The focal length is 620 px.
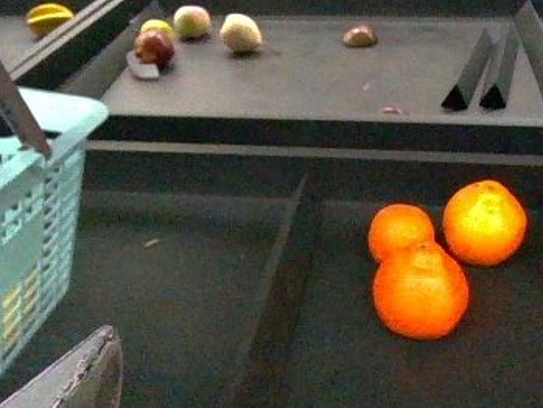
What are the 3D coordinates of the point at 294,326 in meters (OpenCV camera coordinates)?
(0.026, 0.133, 0.674)

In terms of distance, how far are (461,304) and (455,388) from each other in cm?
8.4

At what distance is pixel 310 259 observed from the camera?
765 mm

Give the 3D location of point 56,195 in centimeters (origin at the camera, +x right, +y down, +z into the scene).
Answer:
(-16.4, -0.6, 49.2)

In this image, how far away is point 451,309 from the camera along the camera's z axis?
0.608 meters

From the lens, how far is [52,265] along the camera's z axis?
53.4cm

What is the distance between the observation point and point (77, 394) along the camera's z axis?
3.32 inches

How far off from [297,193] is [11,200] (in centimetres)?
40.3

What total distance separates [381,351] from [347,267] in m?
0.141

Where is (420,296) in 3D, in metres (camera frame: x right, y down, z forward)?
(0.149, 0.093, 0.608)

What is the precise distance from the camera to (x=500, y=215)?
2.249ft

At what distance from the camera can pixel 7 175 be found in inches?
16.29

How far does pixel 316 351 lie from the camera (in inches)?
25.34

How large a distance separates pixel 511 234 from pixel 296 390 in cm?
30.0

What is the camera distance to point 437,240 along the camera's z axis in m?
0.766

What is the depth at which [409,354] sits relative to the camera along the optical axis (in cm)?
62.5
